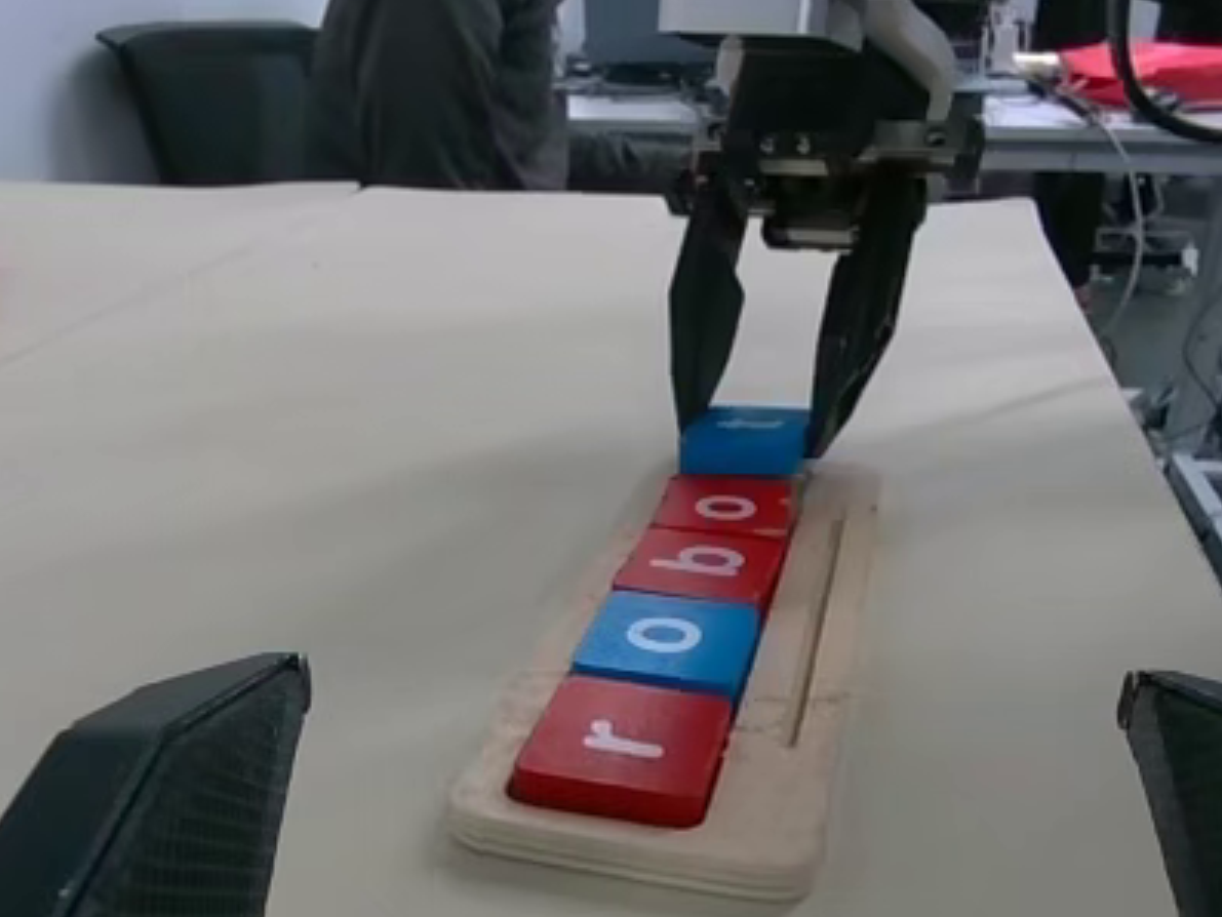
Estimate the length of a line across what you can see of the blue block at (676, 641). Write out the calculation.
Physical size ≈ 3.1 cm
Edges: (588, 628), (752, 653)
Size in the image = √((752 - 588)² + (653 - 628)²) = 166 px
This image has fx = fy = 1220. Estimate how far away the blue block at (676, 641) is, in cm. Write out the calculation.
Depth = focal length · physical size / size in the image = 1220 · 3.1 / 166 = 22.8 cm
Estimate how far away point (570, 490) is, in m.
0.311
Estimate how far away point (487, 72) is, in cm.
99.8
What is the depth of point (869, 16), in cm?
26.4
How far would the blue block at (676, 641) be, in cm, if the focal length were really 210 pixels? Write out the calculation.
Depth = focal length · physical size / size in the image = 210 · 3.1 / 166 = 3.9 cm
